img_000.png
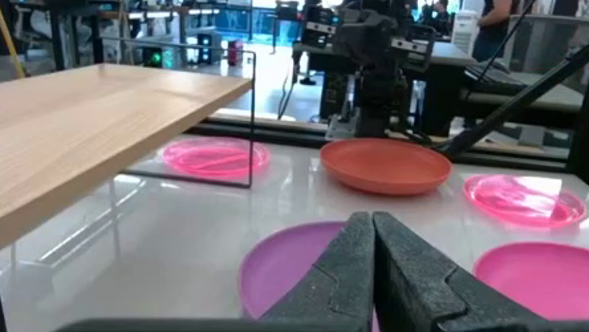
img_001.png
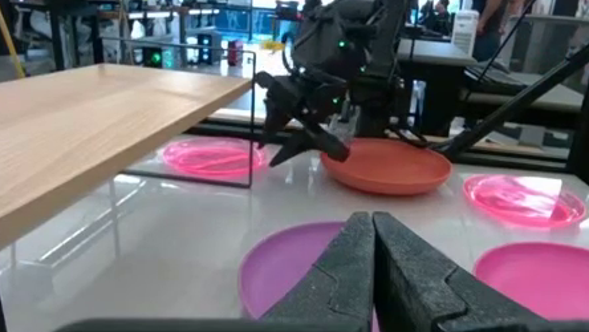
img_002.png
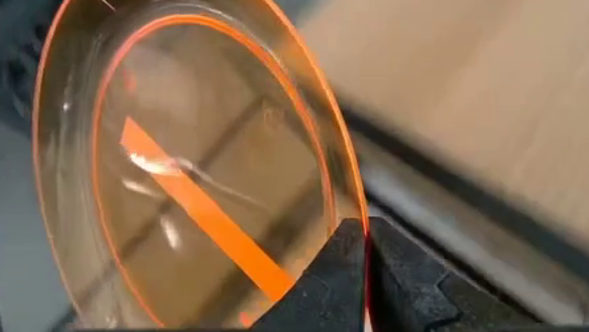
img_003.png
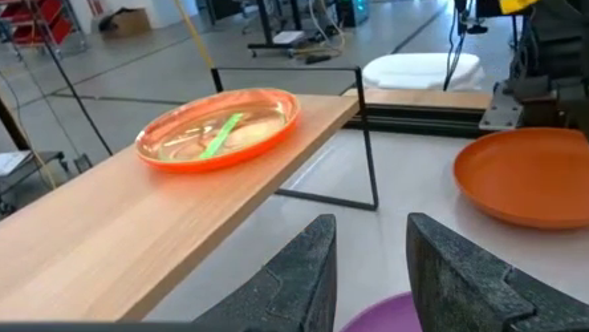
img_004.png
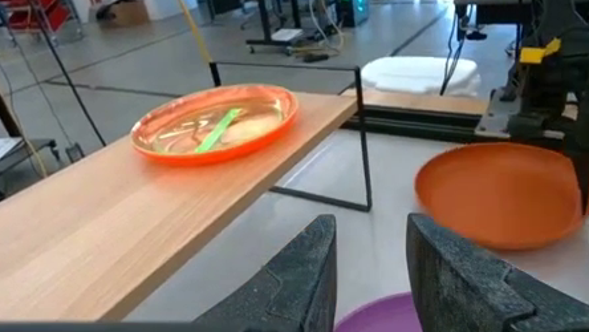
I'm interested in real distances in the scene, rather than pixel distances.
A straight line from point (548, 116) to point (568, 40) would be 4.0 inches long.
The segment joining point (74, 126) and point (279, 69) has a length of 64.0 inches.
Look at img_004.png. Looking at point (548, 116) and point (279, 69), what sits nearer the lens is point (548, 116).
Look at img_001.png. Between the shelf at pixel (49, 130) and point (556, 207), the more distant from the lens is point (556, 207).
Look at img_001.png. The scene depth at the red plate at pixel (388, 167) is 26.3 inches.
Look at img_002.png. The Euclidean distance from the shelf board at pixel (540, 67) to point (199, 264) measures 6.3 inches.
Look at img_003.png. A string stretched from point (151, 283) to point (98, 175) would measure 7.1 inches.
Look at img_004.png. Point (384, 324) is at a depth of 14.1 inches.
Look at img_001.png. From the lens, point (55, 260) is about 16.9 inches away.
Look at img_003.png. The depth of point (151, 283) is 10.5 inches.
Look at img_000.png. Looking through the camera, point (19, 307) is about 14.4 inches away.
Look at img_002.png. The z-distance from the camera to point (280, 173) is 5.2 inches.
